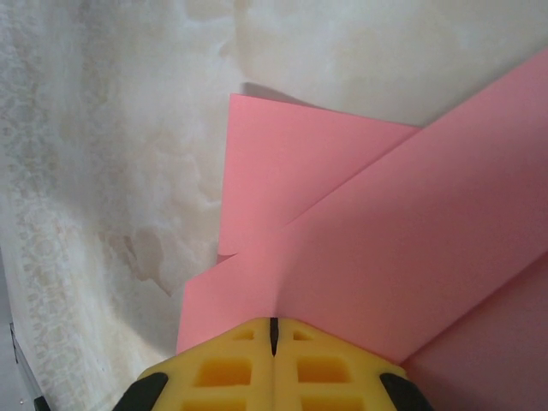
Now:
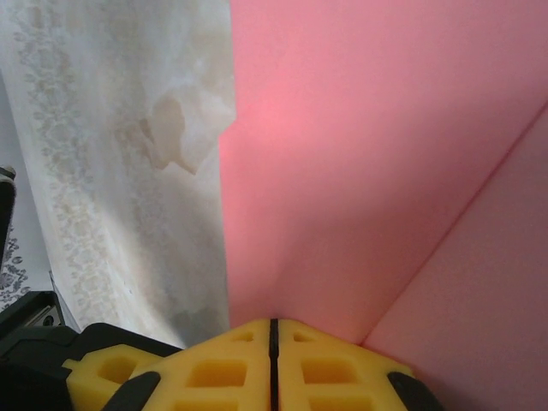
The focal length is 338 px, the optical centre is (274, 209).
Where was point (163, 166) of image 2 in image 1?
[143, 279]
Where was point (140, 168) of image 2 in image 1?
[121, 271]
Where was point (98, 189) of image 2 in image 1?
[78, 271]
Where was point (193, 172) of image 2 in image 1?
[169, 294]
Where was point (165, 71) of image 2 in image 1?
[149, 211]
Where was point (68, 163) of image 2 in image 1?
[47, 237]
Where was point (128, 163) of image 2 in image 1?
[110, 263]
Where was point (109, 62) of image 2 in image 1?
[98, 178]
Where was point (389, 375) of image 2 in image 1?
on the gripper
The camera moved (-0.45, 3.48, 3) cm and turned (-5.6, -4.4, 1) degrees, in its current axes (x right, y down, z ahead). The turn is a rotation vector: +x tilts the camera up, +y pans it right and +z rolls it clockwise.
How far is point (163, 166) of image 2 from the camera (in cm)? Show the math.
Match in image 1: (143, 279)
Lens distortion: small
With the camera's turn undone = (143, 279) rotated by (5.6, 4.4, -1) degrees = (175, 246)
Parallax in y = 246 − 166 = 80 px
Pixels from centre = 246 − 209 = 37 px
Depth = (focal length × move down − pixels from centre × move ahead) ÷ parallax = (338 × 3.48 − 37 × 3) ÷ 80 = (1176.24 − 111) ÷ 80 = 1065.24 ÷ 80 = 13.3 cm
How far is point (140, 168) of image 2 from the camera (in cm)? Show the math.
Match in image 1: (121, 271)
Lens distortion: small
With the camera's turn undone = (121, 271) rotated by (5.6, 4.4, -1) degrees = (154, 238)
Parallax in y = 238 − 168 = 70 px
Pixels from centre = 238 − 209 = 29 px
Depth = (focal length × move down − pixels from centre × move ahead) ÷ parallax = (338 × 3.48 − 29 × 3) ÷ 70 = (1176.24 − 87) ÷ 70 = 1089.24 ÷ 70 = 15.6 cm
